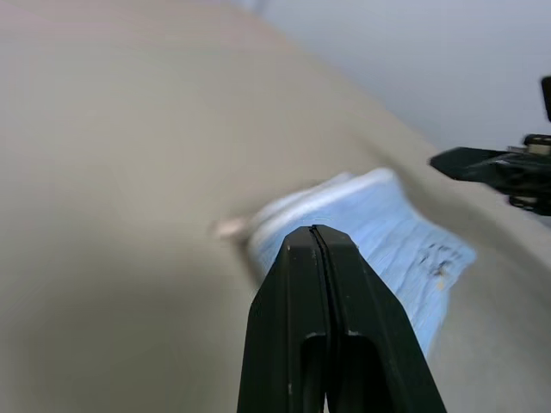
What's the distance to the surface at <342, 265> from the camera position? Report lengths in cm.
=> 7.1
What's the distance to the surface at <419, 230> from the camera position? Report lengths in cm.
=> 26.2
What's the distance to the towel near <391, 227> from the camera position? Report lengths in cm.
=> 24.7
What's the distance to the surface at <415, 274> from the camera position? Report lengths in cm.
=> 22.6
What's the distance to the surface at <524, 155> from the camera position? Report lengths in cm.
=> 23.8
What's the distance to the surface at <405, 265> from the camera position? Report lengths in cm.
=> 22.7
